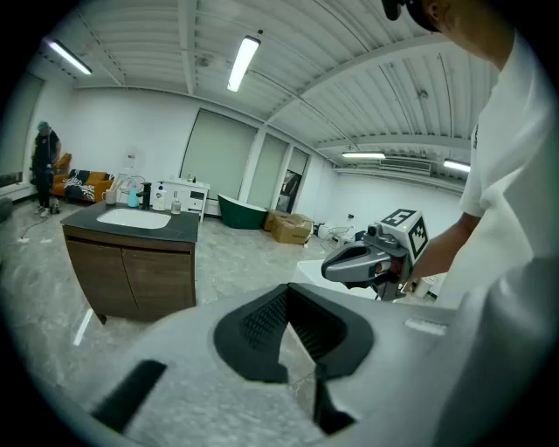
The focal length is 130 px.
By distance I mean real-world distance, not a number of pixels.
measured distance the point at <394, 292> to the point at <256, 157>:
12.3 ft
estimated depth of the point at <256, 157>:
10.9 ft
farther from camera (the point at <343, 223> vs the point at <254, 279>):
the point at <343, 223>
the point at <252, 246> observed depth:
7.9 ft
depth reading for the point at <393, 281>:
0.6 ft
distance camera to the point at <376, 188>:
11.7 ft
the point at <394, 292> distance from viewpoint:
0.6 ft
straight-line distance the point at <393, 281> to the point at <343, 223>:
15.5 ft
